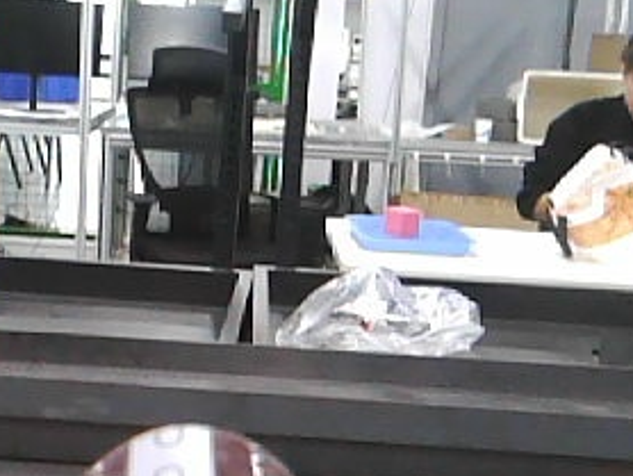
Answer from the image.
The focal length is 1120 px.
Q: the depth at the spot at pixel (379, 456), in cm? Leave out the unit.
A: 92.9
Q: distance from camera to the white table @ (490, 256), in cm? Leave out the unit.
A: 204.8
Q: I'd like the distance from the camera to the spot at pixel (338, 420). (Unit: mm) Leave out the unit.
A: 922
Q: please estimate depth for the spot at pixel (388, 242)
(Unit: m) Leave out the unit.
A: 2.103
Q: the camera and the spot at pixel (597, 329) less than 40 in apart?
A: No
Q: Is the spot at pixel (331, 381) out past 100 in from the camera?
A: No
